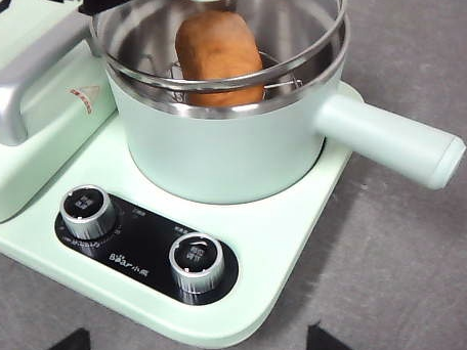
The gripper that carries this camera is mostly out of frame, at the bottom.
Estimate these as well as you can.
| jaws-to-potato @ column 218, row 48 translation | Right 0.5in, up 2.9in, forward 8.3in |
